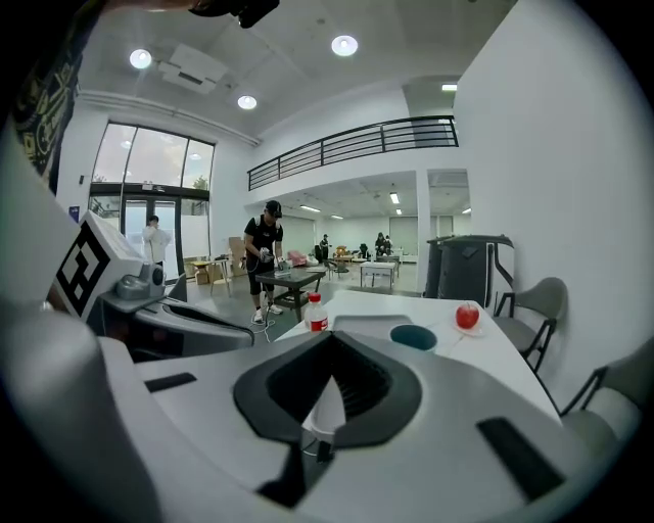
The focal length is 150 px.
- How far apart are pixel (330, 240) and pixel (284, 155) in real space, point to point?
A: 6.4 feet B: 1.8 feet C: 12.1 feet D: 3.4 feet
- C
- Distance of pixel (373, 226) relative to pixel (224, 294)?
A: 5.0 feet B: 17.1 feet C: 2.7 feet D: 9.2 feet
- B
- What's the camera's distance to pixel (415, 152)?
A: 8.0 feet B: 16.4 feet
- A
